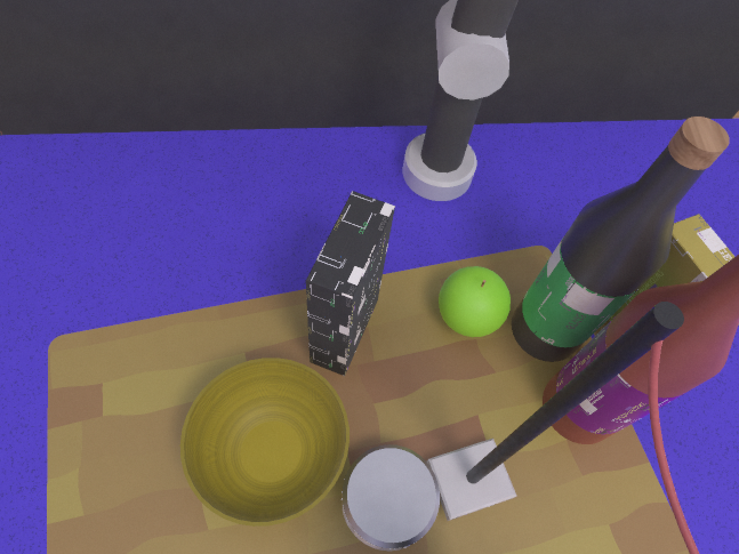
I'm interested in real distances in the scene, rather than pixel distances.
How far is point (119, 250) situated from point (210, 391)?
0.223m

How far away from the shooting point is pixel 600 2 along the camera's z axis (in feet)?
2.623

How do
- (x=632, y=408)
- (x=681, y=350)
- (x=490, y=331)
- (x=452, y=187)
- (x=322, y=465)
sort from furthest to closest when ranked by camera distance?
(x=452, y=187), (x=490, y=331), (x=322, y=465), (x=632, y=408), (x=681, y=350)

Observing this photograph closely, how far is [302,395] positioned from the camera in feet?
1.792

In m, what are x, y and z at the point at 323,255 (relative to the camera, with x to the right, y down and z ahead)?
(-0.035, -0.017, 0.447)

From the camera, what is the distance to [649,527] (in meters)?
0.532

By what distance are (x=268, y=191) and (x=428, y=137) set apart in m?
0.198

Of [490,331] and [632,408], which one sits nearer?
[632,408]

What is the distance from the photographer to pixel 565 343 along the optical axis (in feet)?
1.843

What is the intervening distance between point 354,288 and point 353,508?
0.640ft

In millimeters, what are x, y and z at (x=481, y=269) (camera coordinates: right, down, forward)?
(113, -8, 583)

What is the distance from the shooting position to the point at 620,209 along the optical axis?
1.396ft

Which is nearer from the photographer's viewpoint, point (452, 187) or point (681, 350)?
point (681, 350)

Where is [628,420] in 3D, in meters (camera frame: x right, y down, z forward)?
(0.221, 0.123, 0.491)

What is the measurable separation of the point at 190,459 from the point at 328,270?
204 mm

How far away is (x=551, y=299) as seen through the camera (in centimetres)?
52.3

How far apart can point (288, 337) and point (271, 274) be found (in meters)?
0.078

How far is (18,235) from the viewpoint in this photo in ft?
2.084

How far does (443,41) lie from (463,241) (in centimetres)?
22.9

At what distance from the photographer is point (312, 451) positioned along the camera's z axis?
538 mm

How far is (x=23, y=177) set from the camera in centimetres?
67.3

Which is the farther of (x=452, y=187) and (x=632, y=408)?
(x=452, y=187)

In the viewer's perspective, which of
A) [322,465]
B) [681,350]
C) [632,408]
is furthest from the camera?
[322,465]
